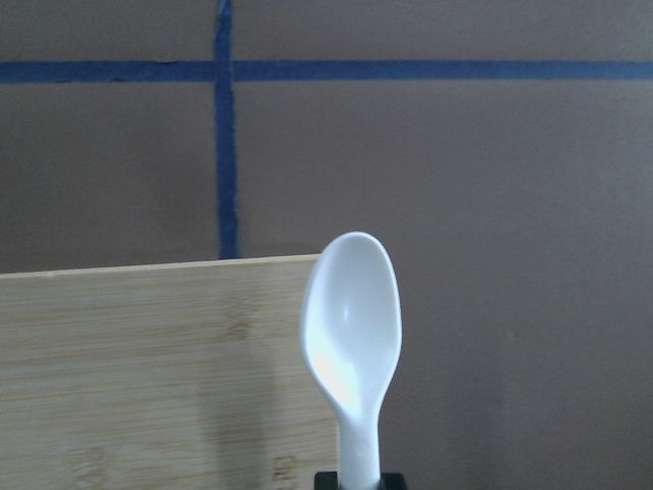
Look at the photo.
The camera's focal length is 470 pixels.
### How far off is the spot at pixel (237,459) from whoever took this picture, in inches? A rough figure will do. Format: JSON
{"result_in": 8}

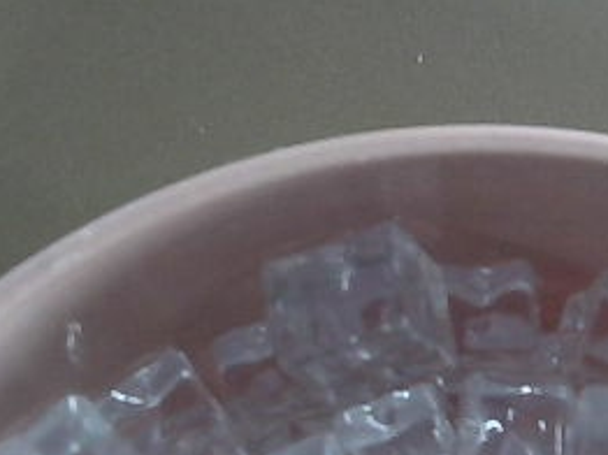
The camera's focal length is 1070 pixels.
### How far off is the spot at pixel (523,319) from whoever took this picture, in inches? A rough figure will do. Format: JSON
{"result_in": 7}

